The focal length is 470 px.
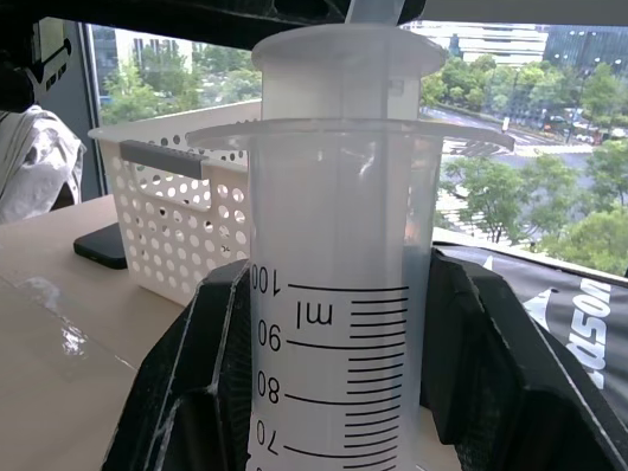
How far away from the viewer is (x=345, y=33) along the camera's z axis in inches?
3.09

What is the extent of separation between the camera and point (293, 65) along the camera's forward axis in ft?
0.270

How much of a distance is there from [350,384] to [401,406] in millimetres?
14

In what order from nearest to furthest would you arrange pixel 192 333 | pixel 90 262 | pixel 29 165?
pixel 192 333
pixel 90 262
pixel 29 165

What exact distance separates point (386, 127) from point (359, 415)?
52mm

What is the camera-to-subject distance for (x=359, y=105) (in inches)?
3.25

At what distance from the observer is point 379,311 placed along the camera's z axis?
0.271ft

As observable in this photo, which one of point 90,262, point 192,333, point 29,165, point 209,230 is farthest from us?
point 29,165

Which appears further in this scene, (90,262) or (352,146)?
(90,262)

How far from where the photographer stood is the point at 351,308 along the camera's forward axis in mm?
81

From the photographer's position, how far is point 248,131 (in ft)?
0.272

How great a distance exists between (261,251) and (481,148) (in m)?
0.047

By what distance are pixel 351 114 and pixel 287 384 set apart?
0.050 metres

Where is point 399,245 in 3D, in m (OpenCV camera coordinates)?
(0.015, 0.002, 0.083)

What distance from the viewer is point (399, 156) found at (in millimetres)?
81

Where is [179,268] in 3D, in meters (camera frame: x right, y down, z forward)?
(-0.100, 0.025, 0.343)

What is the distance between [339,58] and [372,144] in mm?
16

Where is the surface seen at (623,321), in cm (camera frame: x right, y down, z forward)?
(20.2, 5.6, 31.3)

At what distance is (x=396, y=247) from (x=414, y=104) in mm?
27

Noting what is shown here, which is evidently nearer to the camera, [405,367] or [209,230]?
[405,367]

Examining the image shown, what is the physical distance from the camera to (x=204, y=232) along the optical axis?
0.313m

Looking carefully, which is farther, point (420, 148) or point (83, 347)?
point (83, 347)

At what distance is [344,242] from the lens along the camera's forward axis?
8.1cm
